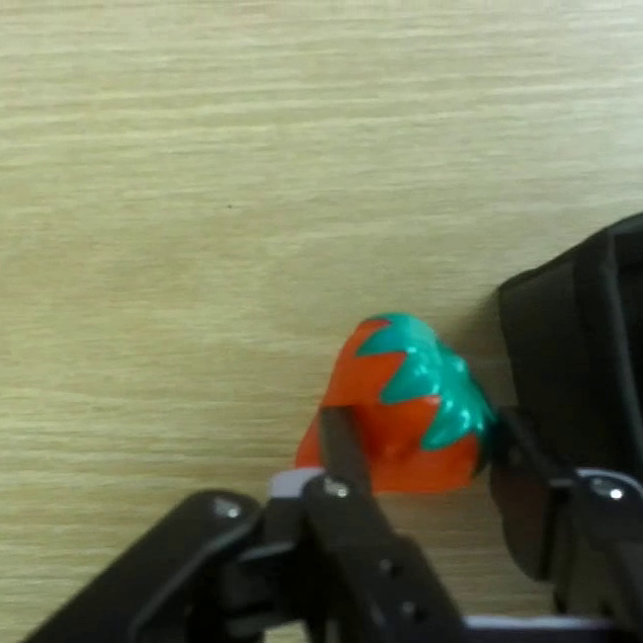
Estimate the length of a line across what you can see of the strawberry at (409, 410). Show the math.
Actual size: about 4.5 cm
Opposite edges: (357, 326), (457, 487)
Size in pixels = sqrt((457 - 357)^2 + (487 - 326)^2) = 190 px
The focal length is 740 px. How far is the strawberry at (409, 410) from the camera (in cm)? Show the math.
Distance from the camera = focal length * actual size / size in pixels = 740 * 4.5 / 190 = 17.5 cm
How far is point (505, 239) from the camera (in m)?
0.227
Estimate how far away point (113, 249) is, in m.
0.222
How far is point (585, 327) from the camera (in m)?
0.166
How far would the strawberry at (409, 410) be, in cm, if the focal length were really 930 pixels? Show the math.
Distance from the camera = focal length * actual size / size in pixels = 930 * 4.5 / 190 = 22.0 cm
